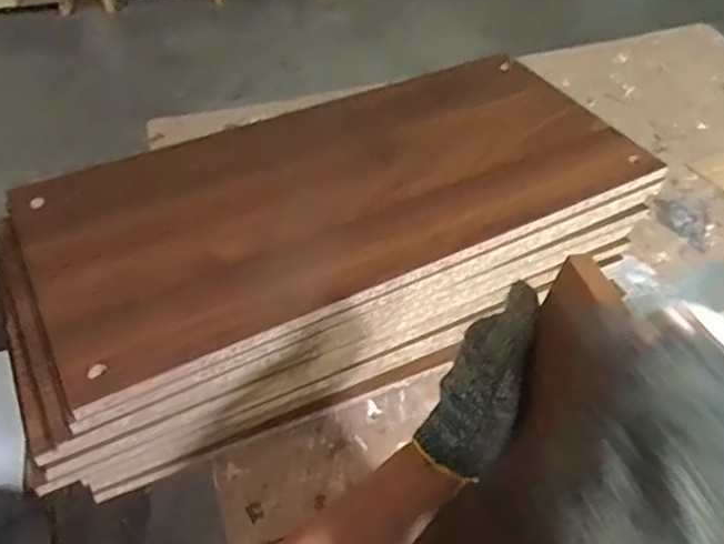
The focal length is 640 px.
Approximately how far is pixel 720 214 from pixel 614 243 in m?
0.321

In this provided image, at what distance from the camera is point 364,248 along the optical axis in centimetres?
66.0

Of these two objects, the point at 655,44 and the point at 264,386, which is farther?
the point at 655,44

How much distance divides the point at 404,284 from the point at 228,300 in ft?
0.577

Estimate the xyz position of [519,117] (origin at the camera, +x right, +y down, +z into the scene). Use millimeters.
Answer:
(201, -198, 818)

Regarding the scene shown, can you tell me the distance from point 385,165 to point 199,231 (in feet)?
0.745

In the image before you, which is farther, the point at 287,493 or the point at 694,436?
the point at 287,493

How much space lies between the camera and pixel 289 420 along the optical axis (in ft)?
2.432

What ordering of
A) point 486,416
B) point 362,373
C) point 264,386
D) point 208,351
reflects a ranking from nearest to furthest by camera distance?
point 486,416 < point 208,351 < point 264,386 < point 362,373

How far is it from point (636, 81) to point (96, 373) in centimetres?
109.0

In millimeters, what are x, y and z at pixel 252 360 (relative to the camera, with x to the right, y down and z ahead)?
(-105, 84, 610)

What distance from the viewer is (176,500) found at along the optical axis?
1.453m

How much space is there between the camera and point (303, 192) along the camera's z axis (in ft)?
2.461

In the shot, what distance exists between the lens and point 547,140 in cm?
78.8

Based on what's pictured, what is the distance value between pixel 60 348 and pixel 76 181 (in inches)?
10.03

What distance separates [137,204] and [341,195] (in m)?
0.230

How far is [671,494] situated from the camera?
0.815 feet

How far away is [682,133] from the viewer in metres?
1.119

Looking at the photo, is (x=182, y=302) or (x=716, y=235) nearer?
(x=182, y=302)

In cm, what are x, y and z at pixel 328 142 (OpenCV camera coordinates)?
(-4.2, -16.1, 79.8)

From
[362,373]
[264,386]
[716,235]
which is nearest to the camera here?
[264,386]

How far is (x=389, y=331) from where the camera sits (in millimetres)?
694

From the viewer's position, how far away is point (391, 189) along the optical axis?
0.726m
